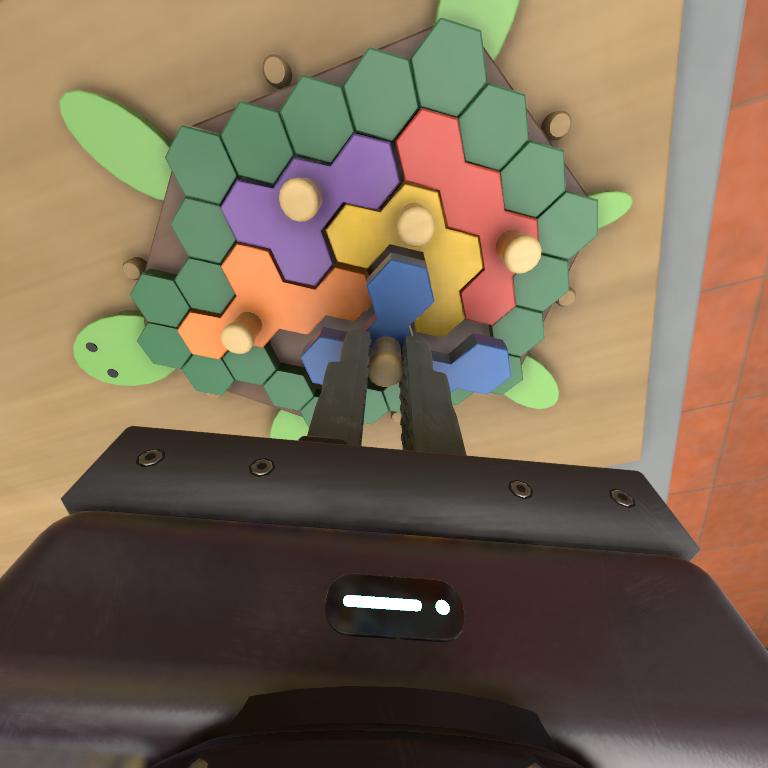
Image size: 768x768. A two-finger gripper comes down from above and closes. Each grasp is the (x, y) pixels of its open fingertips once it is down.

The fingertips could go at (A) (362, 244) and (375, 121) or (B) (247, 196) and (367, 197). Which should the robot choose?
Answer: B

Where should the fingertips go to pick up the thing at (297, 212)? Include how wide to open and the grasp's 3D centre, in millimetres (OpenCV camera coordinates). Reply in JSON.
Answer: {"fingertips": [[286, 147], [325, 240]], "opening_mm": 36, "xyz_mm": [-32, -77, 152]}

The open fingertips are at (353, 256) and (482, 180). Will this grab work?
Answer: Yes

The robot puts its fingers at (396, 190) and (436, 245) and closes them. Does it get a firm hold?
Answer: Yes

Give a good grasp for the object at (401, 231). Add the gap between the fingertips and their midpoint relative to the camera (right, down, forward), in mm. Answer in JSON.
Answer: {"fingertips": [[373, 237], [457, 203]], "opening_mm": 37, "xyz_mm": [13, -69, 156]}

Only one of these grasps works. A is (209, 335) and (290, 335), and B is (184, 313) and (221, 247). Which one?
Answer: A

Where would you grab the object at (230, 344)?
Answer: [[215, 301], [276, 351]]

